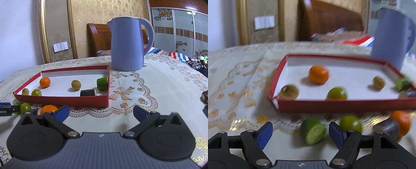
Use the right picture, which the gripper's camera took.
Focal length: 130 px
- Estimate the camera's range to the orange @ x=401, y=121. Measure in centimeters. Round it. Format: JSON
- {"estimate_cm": 15}
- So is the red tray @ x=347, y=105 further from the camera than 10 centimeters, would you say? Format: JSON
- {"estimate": true}
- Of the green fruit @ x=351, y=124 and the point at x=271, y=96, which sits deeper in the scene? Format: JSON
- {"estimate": "point at x=271, y=96"}
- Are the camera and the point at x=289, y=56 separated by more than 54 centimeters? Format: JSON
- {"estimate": false}
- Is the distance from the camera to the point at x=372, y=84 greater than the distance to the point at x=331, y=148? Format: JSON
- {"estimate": true}
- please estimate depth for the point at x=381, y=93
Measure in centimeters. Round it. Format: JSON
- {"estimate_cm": 26}
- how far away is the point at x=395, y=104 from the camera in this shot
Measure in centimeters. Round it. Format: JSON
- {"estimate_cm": 20}
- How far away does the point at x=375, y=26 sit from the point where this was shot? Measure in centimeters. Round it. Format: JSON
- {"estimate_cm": 310}
